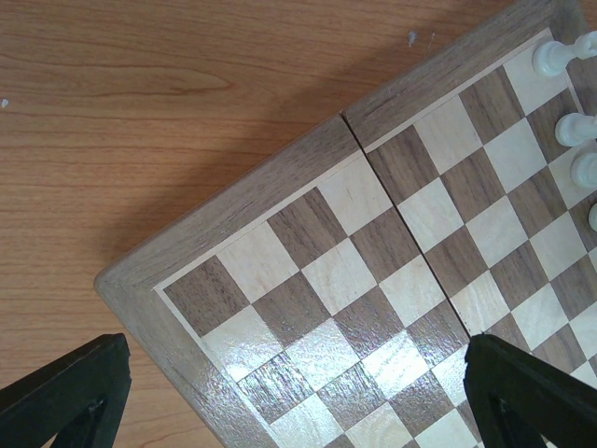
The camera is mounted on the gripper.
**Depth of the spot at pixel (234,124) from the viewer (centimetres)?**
19.3 centimetres

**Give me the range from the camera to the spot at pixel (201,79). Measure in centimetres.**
18.8 centimetres

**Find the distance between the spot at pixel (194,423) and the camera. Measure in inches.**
8.3 inches

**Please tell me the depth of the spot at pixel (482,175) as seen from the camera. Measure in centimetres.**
19.4 centimetres

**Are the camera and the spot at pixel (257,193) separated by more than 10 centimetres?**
yep

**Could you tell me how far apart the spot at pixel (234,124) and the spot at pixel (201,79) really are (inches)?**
1.1 inches

